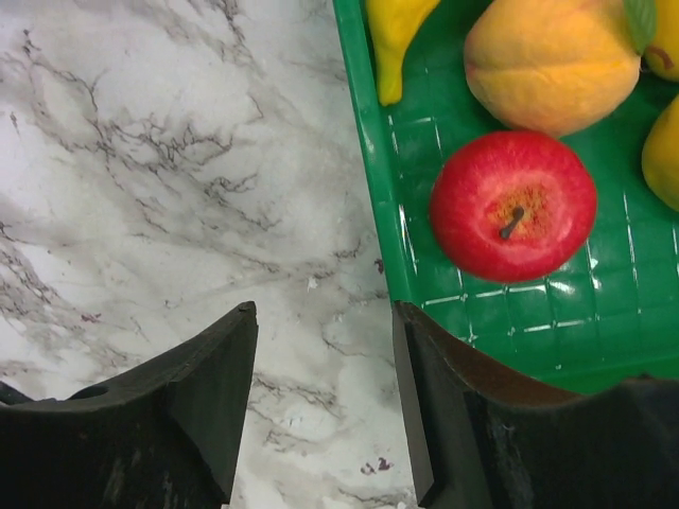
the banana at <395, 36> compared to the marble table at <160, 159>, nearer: The banana
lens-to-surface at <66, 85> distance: 26 cm
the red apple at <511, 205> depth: 19 cm
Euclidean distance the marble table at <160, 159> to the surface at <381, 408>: 22 cm
